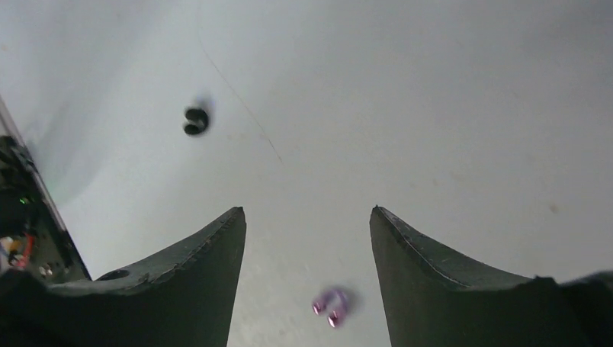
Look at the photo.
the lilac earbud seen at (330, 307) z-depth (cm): 27.1
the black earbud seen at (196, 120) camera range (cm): 29.9
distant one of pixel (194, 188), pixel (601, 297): pixel (194, 188)
